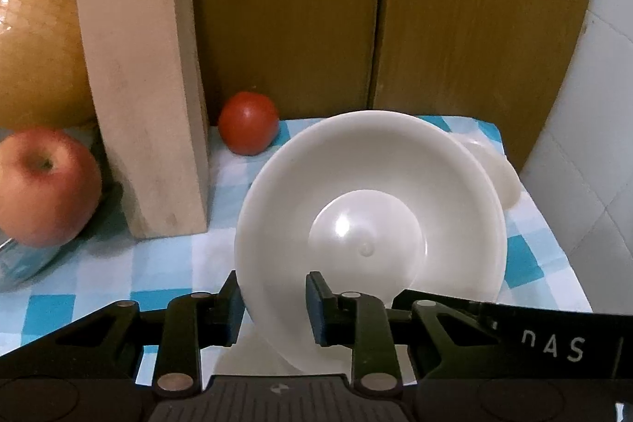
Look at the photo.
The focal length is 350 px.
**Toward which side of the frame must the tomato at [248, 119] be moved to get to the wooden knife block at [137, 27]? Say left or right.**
left

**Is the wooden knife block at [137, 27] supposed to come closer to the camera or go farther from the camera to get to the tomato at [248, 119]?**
farther

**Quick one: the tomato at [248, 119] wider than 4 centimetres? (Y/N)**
Y

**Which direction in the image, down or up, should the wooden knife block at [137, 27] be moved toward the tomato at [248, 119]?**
down

